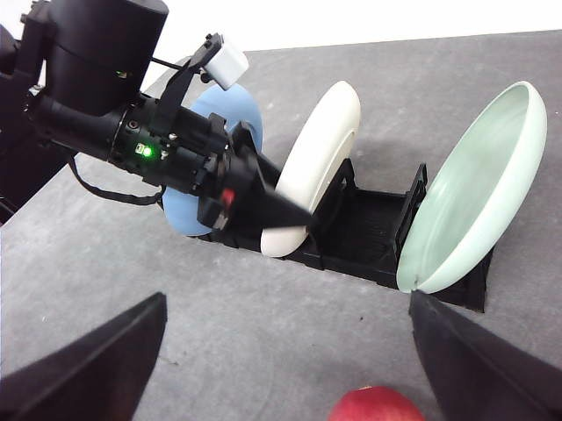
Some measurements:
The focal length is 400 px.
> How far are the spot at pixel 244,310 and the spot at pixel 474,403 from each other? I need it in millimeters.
Roughly 390 mm in a straight line.
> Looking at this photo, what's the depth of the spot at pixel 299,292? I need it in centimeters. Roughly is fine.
Maybe 45 cm.
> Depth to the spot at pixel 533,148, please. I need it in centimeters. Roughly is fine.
About 26 cm.
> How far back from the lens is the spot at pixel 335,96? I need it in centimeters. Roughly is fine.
Approximately 35 cm.
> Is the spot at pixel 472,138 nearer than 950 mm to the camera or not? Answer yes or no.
yes
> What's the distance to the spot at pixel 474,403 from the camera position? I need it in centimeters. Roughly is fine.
Somewhere near 9 cm.
